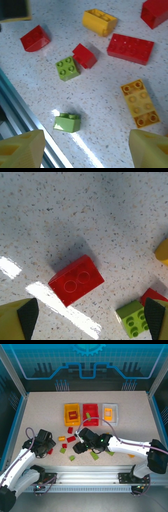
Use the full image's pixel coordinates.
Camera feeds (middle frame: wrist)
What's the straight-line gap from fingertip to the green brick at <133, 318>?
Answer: I estimate 94 millimeters.
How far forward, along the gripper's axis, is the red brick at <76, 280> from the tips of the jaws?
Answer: The red brick at <76, 280>: 43 millimeters.
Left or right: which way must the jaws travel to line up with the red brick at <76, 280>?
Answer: Left, that's it.
